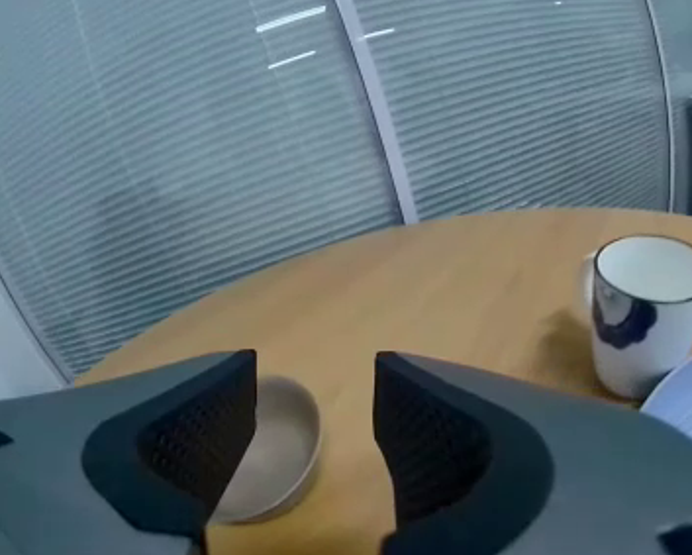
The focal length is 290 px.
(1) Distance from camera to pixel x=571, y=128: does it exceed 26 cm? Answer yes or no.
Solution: Yes.
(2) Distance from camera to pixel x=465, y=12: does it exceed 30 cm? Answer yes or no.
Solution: Yes.
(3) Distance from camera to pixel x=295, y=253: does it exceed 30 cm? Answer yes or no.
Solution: Yes.
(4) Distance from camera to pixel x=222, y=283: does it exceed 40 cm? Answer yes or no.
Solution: Yes.
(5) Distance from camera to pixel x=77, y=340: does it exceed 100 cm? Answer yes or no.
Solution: No.
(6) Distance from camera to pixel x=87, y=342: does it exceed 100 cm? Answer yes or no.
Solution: No.
